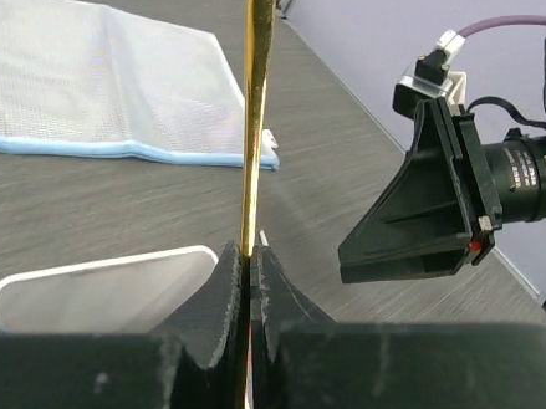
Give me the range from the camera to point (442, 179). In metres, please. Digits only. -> 0.312
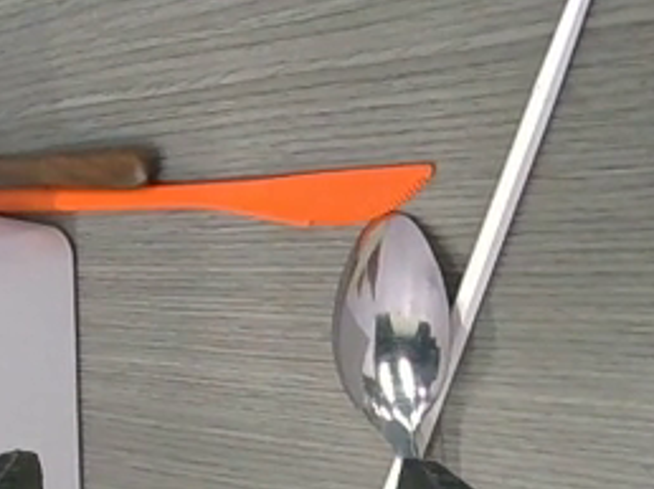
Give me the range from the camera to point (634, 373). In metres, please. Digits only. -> 0.228
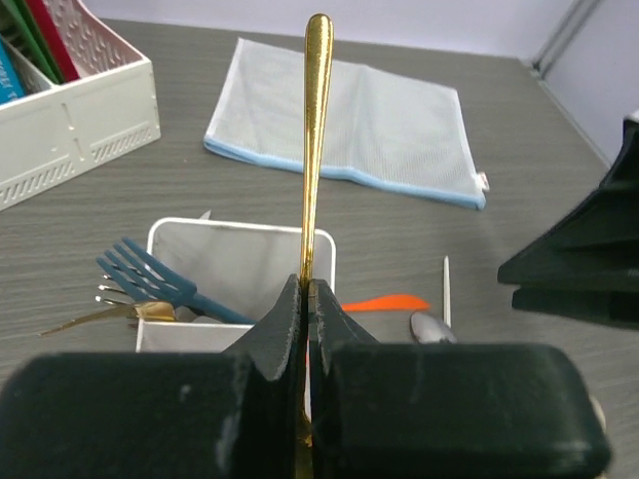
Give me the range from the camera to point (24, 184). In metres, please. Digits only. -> 0.333
